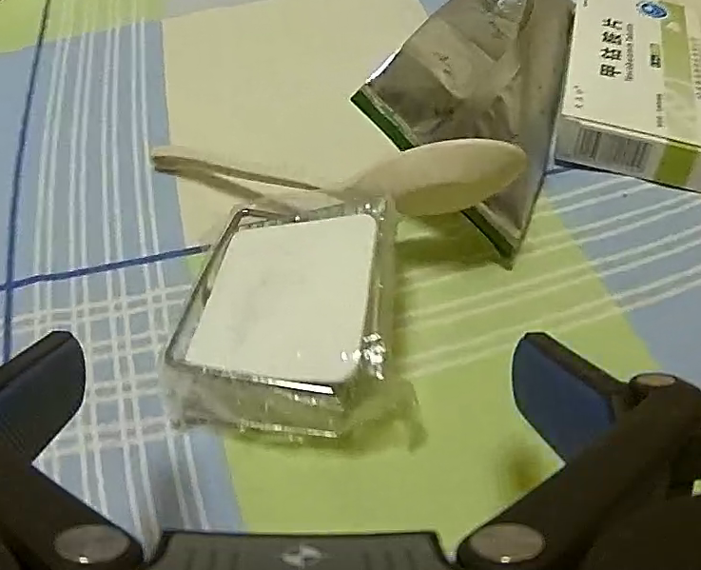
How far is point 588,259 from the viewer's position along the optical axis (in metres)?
0.263

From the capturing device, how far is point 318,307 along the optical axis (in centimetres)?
20.7

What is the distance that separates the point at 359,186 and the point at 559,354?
0.387 feet

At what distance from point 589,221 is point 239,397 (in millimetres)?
157

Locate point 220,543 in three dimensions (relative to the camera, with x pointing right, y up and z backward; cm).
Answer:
(-1.2, -2.5, -6.5)

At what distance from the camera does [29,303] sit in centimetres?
25.0

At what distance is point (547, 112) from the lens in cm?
28.2

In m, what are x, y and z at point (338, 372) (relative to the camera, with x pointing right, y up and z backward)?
(-0.003, -0.024, -0.197)

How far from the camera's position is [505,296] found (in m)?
0.254

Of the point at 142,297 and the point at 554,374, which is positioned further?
the point at 142,297

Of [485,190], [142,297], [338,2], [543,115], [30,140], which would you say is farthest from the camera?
[338,2]

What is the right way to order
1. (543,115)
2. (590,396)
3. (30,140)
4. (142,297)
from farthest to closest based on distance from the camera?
1. (30,140)
2. (543,115)
3. (142,297)
4. (590,396)

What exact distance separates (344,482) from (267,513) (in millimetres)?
25

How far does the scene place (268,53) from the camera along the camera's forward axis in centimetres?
34.4

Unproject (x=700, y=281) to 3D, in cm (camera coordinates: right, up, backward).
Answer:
(13.7, -0.3, -25.5)

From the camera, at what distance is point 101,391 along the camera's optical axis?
23.0cm

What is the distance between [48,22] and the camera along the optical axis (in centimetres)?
36.7

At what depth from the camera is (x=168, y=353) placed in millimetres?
208

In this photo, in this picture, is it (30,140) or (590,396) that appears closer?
(590,396)

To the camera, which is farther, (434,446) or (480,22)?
(480,22)

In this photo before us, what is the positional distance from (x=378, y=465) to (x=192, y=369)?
0.063 m

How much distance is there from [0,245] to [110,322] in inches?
2.62
